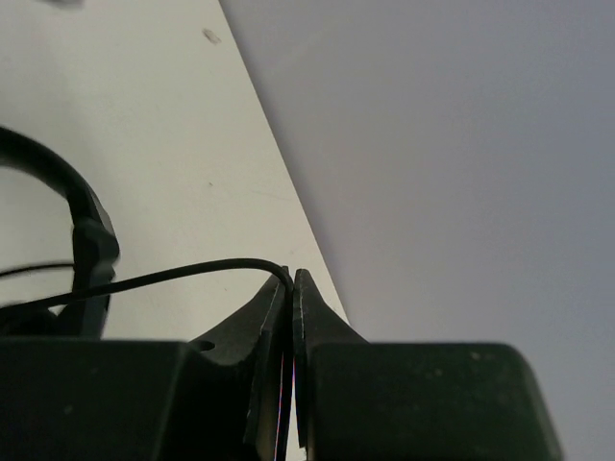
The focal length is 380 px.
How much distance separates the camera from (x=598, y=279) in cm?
44.3

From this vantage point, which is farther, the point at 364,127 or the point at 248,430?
the point at 364,127

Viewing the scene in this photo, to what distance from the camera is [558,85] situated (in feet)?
1.360

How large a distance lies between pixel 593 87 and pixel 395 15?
251mm

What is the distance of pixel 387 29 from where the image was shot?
507 mm

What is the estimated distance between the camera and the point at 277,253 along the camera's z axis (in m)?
0.600

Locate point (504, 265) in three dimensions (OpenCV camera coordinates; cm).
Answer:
(26.4, 4.0, 50.4)

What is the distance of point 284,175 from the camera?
2.157 feet

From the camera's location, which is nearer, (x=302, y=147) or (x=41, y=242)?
(x=41, y=242)

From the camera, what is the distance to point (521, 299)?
1.650 feet

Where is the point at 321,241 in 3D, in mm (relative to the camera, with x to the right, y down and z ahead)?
(24, 10, 681)

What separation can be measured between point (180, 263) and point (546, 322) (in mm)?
484

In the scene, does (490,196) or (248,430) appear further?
(490,196)

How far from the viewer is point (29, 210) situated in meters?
0.377

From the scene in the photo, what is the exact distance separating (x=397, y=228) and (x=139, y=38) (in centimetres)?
46.0

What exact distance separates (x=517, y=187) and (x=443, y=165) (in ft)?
0.318

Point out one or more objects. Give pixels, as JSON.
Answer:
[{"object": "thin black cord", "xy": [183, 274]}]

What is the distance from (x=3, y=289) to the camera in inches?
13.66
